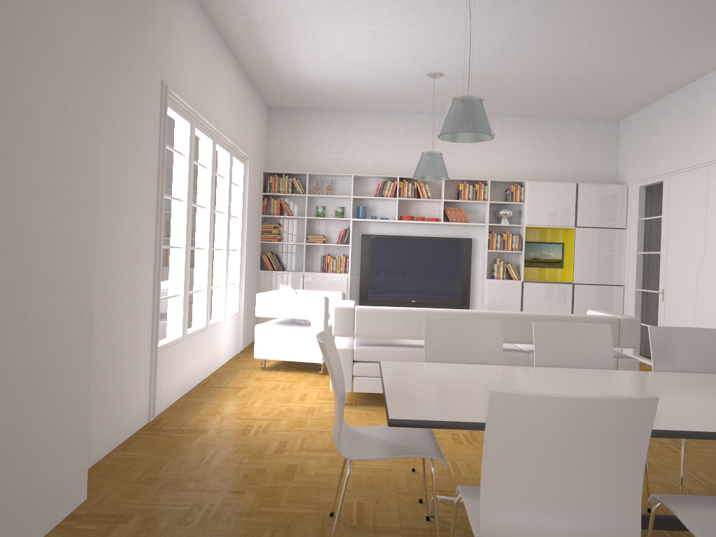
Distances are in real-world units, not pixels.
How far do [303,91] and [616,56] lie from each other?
3980 millimetres

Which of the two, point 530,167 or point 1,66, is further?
point 530,167

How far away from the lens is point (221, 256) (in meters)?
6.92

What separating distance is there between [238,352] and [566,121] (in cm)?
595

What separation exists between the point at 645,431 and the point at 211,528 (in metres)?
2.01

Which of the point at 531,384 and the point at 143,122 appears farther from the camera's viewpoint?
the point at 143,122

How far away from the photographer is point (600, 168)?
944 cm

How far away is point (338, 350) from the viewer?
17.3 feet

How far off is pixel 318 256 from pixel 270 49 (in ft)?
11.4

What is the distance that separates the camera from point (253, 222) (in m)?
8.56

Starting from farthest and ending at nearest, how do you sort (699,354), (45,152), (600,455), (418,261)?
1. (418,261)
2. (699,354)
3. (45,152)
4. (600,455)

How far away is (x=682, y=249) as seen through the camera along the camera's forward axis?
7.45 meters

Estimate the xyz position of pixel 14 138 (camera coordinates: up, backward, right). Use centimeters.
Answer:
(45, -238, -132)

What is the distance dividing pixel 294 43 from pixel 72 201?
4210mm

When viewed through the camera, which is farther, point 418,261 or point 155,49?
point 418,261

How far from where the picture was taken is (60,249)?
2.77 metres

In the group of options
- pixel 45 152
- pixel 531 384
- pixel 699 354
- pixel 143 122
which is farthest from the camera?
pixel 143 122

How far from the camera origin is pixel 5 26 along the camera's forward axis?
2.29 m

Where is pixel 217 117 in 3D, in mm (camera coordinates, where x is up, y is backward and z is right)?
(1403, -6283, -1428)

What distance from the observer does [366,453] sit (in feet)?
8.54

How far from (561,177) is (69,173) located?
8.00 meters

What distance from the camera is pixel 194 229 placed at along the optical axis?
5774 millimetres

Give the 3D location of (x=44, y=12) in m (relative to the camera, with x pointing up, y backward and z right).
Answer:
(1.01, -2.56, -1.30)
